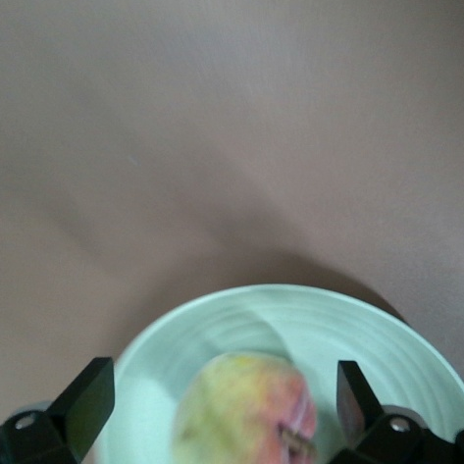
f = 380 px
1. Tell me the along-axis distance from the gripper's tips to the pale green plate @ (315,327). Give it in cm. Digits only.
6
